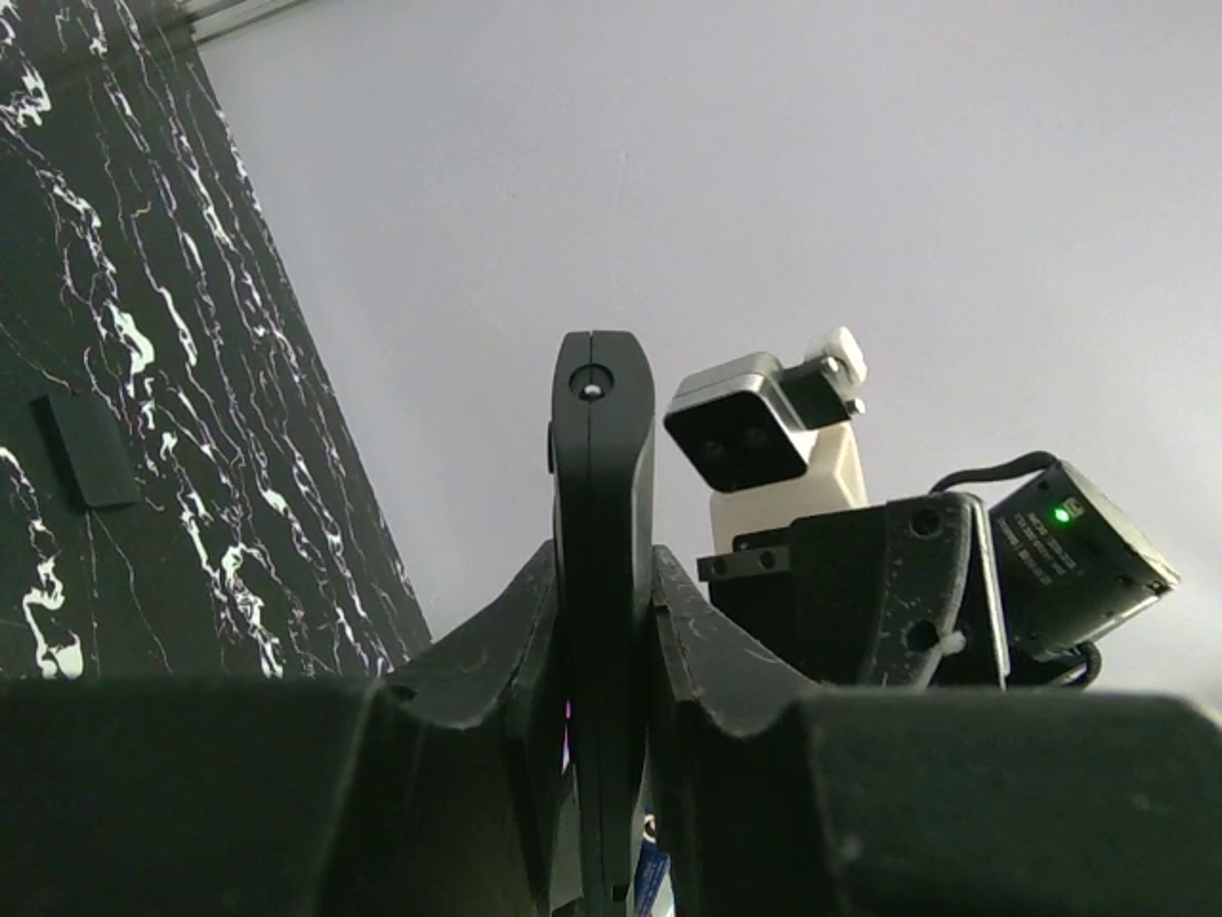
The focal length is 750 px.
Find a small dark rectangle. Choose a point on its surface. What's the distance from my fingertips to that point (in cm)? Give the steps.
Where the fingertips would meet: at (604, 562), depth ~ 14.9 cm
Small dark rectangle: at (90, 438), depth ~ 36.2 cm
Forward = object depth - fingertip depth = 36.2 - 14.9 = 21.3 cm
Right of the fingertips ~ -25.5 cm
Down from the fingertips ~ -3.3 cm
Distance = sqrt(forward**2 + right**2 + down**2) = sqrt(21.3**2 + (-25.5)**2 + (-3.3)**2) = 33.4 cm
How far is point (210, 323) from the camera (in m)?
0.52
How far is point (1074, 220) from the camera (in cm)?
72.1
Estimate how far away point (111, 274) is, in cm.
42.6
